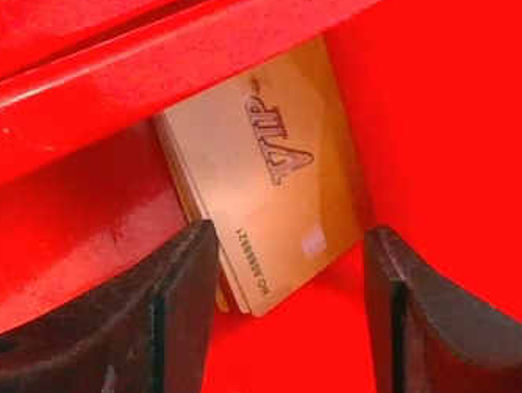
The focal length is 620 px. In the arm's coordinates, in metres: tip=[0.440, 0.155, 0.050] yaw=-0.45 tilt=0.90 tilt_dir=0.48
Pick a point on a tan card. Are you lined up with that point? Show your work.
Tan card: at (261, 155)
Going straight down, the gripper lands at: (238, 202)
Offset right in the image: about 0.007 m
Offset up in the image: about 0.012 m
Image right, in the arm's axes = (cos(yaw), sin(yaw)) = (cos(-0.45), sin(-0.45)) = (0.900, -0.435)
Image up, in the arm's axes = (-sin(yaw), cos(yaw)) = (0.435, 0.900)
Move = offset right * image right + offset up * image up = 0.007 * (0.900, -0.435) + 0.012 * (0.435, 0.900) = (0.012, 0.008) m
Goal = tip + move = (0.440, 0.155) + (0.012, 0.008) = (0.452, 0.163) m
Length of the move = sqrt(0.012^2 + 0.008^2) = 0.014 m
Lined up (within 0.02 m)? 0.014 < 0.02, so yes
